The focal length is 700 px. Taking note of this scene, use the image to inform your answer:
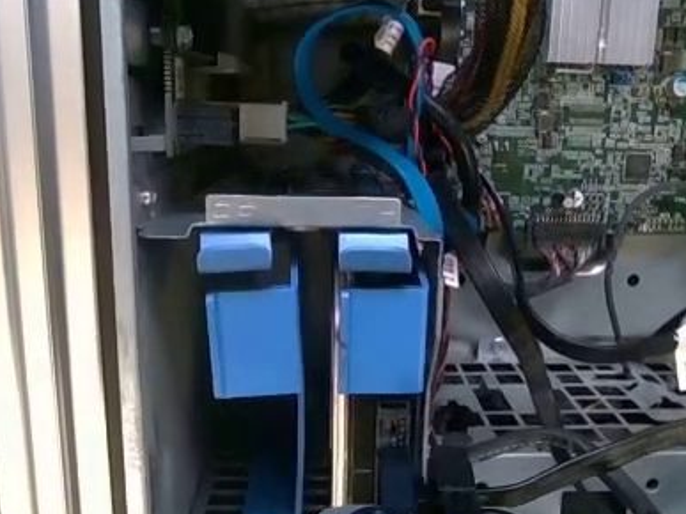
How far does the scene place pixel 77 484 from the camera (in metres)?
0.342

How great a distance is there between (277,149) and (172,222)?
0.063 m

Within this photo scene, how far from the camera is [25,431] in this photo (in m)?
0.335

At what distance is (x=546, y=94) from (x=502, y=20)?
8.6cm

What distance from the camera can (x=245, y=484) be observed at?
10.11 inches

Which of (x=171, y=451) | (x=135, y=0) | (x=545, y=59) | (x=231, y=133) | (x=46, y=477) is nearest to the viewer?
(x=135, y=0)

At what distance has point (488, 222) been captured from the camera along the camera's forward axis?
0.963 ft

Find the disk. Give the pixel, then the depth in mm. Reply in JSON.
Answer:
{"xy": [385, 339], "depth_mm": 166}

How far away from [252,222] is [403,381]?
0.172 feet

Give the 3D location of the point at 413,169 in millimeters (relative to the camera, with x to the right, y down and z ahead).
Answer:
(21, -26, 206)

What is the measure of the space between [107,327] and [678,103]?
9.78 inches

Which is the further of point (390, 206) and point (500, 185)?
point (500, 185)

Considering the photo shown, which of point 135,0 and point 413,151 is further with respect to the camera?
point 413,151

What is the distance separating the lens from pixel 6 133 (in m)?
0.304

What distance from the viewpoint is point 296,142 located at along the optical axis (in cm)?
22.2

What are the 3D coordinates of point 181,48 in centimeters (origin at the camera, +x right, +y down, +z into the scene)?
(-3.8, -5.0, 16.9)

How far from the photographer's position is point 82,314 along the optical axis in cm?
32.2

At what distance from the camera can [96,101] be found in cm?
14.1
